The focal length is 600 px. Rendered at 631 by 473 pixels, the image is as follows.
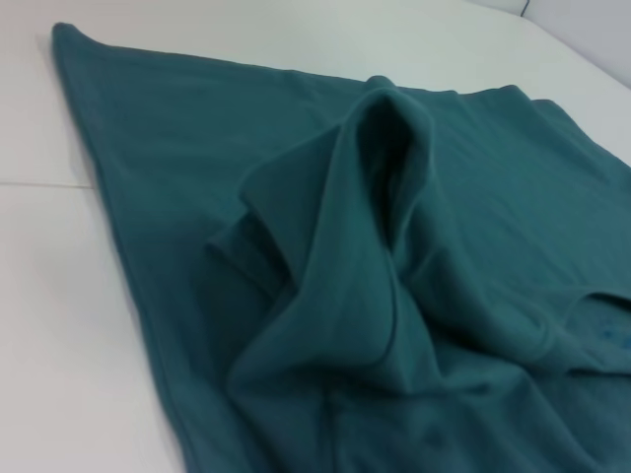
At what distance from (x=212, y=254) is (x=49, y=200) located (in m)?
0.082

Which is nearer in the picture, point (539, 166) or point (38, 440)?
point (38, 440)

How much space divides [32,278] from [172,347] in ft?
0.218

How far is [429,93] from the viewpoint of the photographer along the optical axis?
0.585 metres

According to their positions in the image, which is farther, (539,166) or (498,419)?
(539,166)

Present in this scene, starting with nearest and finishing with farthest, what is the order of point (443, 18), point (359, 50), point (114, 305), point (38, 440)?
point (38, 440) < point (114, 305) < point (359, 50) < point (443, 18)

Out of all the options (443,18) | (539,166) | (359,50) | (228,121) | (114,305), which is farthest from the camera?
(443,18)

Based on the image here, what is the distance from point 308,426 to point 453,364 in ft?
0.285

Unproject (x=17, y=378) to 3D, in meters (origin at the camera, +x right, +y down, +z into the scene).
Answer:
(-0.102, 0.049, 0.213)

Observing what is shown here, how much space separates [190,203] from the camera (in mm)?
322

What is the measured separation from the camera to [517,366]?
0.300 metres

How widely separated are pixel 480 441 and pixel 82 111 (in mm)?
281

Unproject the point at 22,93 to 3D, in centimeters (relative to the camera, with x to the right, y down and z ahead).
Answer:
(-16.9, -8.7, 35.8)

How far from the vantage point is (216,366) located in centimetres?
24.1

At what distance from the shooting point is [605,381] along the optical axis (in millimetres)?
317

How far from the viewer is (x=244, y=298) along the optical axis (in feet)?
0.909

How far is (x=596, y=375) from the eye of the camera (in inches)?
12.52

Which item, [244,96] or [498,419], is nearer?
[498,419]

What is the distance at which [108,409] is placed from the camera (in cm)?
21.5

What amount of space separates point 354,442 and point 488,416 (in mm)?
72

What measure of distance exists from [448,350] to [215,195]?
0.150 metres

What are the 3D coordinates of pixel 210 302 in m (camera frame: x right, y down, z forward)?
(-0.044, 0.027, 0.268)

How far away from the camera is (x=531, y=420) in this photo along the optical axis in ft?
0.906
